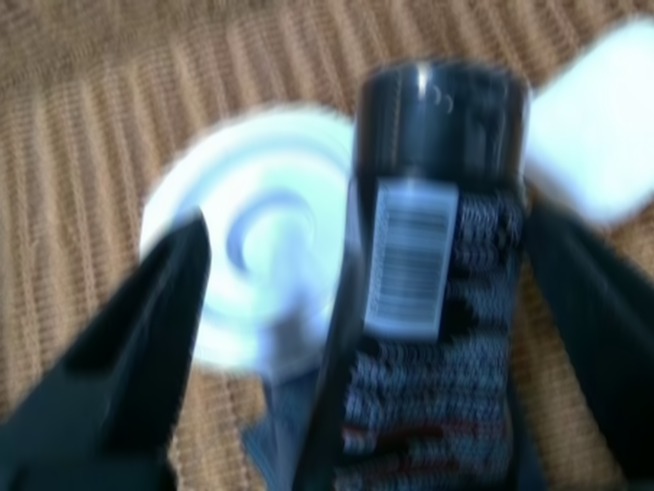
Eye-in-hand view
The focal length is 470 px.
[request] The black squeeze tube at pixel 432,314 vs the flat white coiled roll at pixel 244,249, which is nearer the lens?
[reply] The black squeeze tube.
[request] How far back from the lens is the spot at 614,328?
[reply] Roughly 8.6 centimetres.
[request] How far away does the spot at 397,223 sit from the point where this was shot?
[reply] Roughly 11.3 centimetres.
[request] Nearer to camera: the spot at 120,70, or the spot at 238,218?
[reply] The spot at 238,218.
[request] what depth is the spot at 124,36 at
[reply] Roughly 24.6 centimetres.
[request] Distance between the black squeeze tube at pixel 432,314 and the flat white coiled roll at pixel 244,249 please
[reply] Roughly 9.1 centimetres.
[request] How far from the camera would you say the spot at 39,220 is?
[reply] Roughly 23.8 centimetres.
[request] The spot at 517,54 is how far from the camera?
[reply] Roughly 22.1 centimetres.
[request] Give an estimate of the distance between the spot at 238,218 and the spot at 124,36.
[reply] Roughly 14.0 centimetres.
